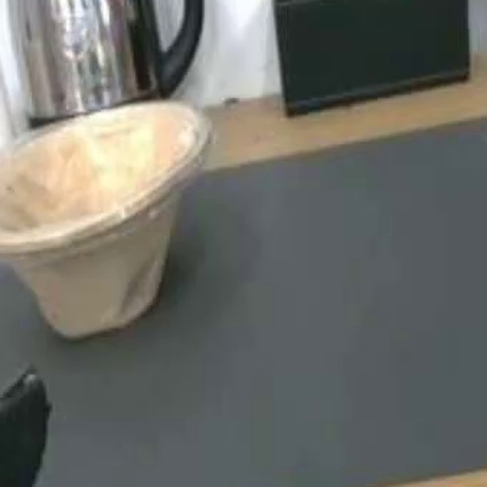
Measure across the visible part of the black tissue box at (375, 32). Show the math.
Real span: about 19.5 cm
Edges: (279, 50), (467, 15)
Apparent span = sqrt((467 - 279)^2 + (50 - 15)^2) = 191 px
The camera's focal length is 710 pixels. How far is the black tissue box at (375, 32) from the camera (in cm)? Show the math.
Distance from the camera = focal length * real span / apparent span = 710 * 19.5 / 191 = 72.5 cm
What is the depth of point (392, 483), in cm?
25.4
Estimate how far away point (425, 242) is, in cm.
42.0
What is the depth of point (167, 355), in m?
0.361
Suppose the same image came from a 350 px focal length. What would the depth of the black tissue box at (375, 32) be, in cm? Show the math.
Distance from the camera = focal length * real span / apparent span = 350 * 19.5 / 191 = 35.7 cm
